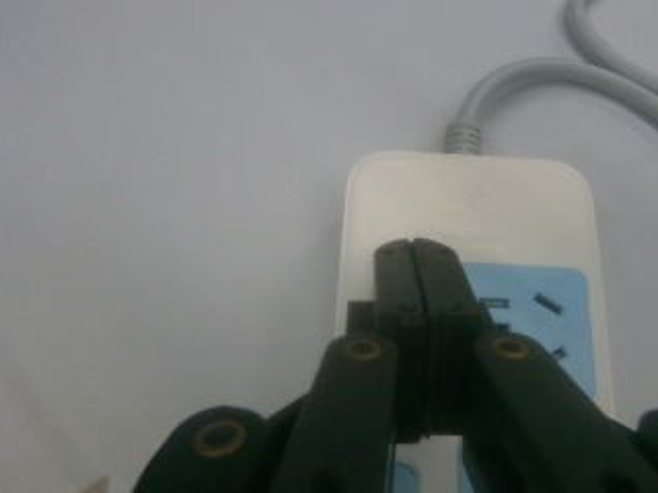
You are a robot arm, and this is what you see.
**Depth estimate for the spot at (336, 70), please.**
approximately 17.5 cm

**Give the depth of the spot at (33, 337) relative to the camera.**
approximately 15.1 cm

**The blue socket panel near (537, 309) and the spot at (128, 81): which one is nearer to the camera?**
the blue socket panel near (537, 309)

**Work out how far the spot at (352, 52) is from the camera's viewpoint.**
approximately 17.7 cm

